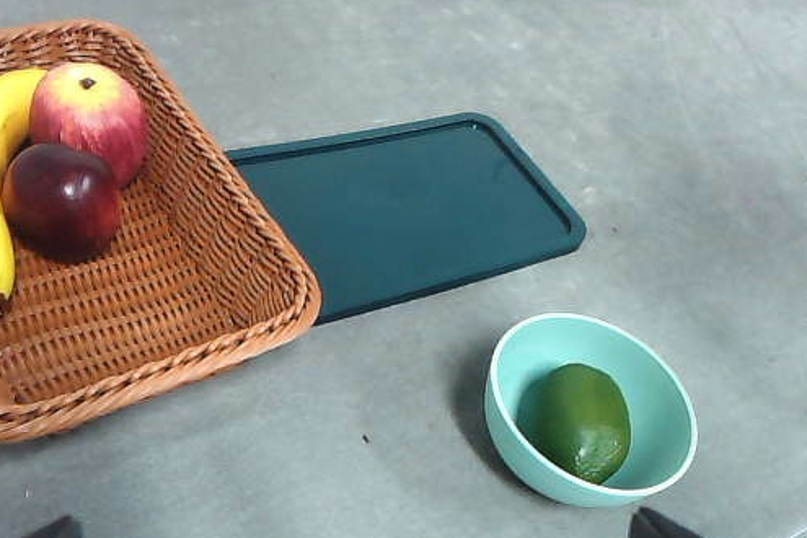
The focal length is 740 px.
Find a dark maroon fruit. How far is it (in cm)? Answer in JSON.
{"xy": [62, 199], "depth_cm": 40.5}
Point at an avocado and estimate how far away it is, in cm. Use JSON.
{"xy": [576, 421], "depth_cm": 41.6}
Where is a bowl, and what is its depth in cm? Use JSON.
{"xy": [661, 460], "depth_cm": 41.7}
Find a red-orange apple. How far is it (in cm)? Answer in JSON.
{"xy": [88, 113], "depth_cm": 43.0}
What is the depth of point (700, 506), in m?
0.456
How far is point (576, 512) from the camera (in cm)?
43.4
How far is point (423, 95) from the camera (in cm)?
64.7
